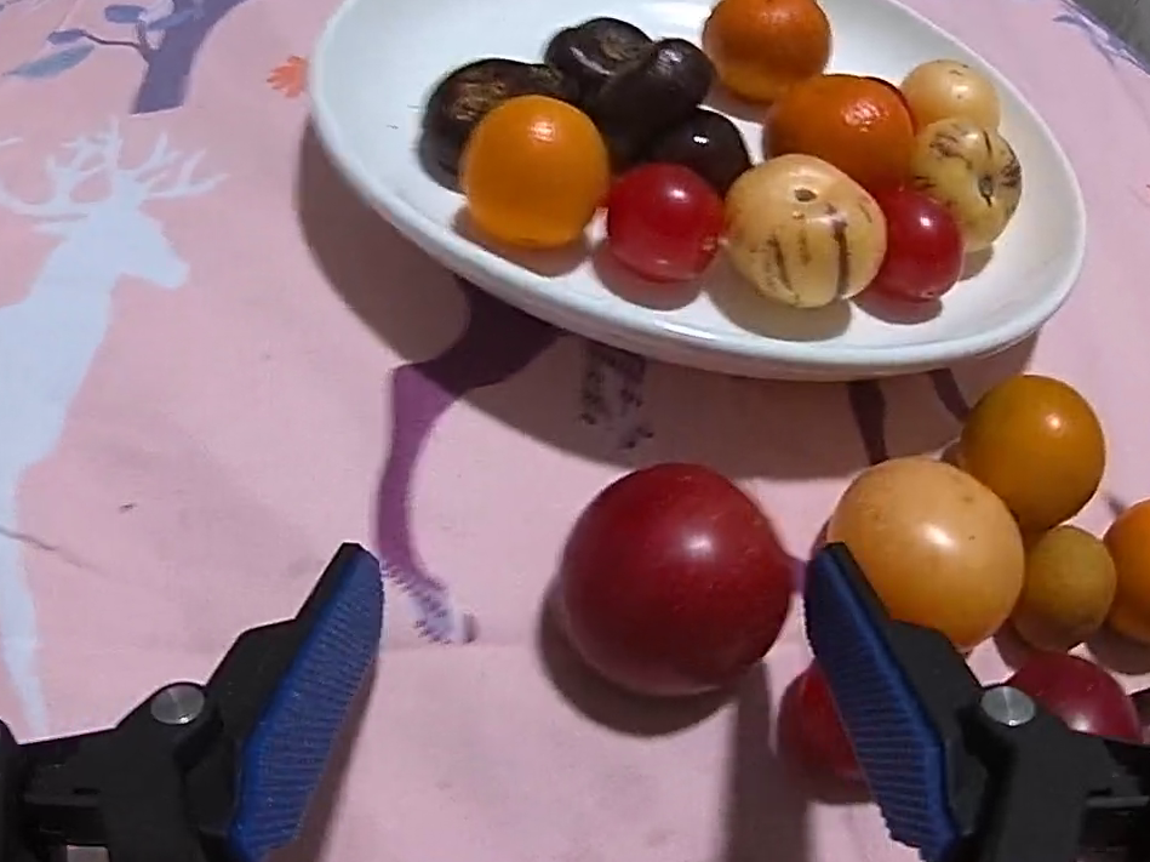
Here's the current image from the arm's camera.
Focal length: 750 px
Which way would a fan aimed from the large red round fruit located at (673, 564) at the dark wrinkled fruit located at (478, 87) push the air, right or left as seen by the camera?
Left.

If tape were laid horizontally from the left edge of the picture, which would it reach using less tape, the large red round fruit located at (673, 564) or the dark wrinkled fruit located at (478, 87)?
The dark wrinkled fruit.

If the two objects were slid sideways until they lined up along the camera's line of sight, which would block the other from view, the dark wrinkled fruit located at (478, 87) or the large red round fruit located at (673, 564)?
The large red round fruit.

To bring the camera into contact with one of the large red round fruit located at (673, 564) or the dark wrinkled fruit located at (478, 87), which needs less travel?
The large red round fruit.

